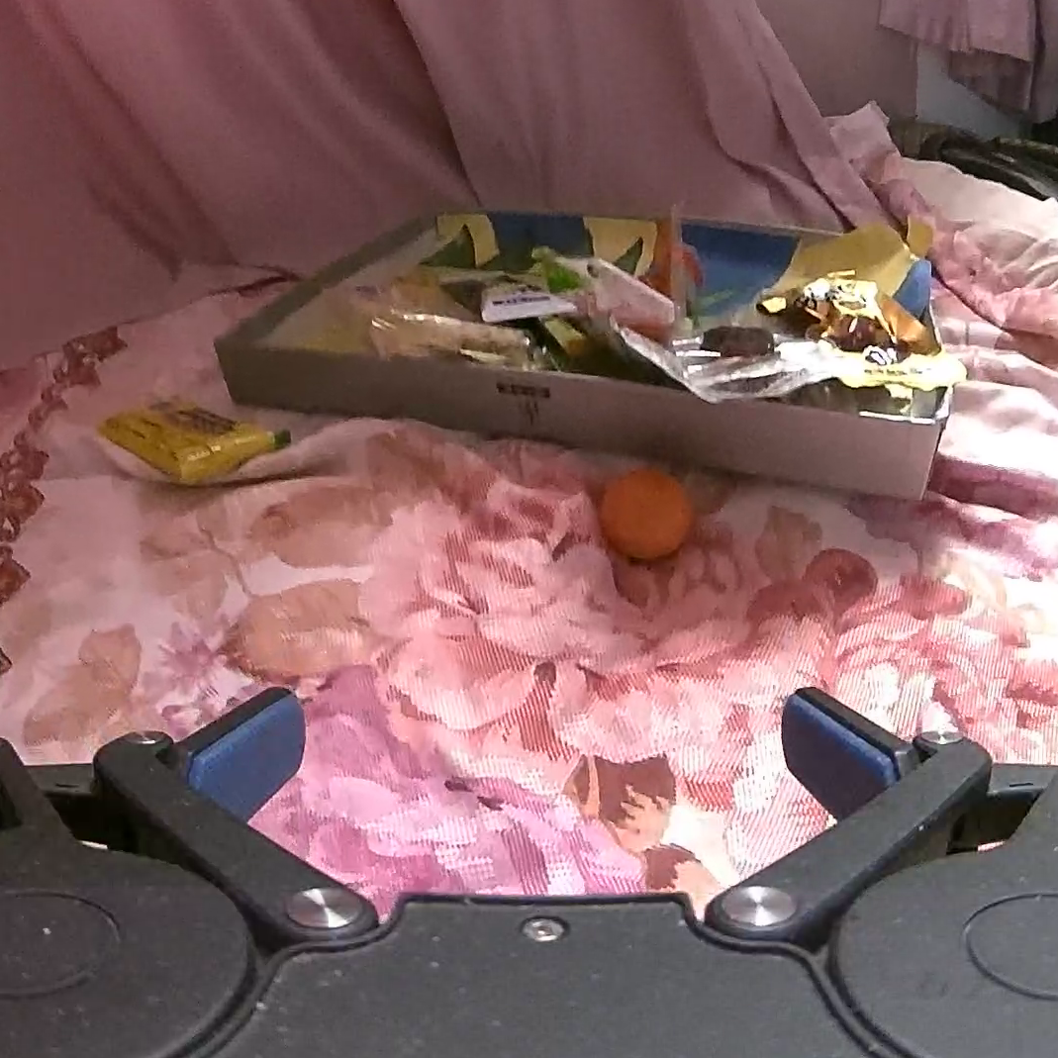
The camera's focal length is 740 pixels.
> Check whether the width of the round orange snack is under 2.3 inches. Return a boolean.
true
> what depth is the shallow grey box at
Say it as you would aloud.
eleven inches
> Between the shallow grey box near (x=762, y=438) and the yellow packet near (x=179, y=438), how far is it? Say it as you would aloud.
ten inches
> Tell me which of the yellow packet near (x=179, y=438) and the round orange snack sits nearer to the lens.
the round orange snack
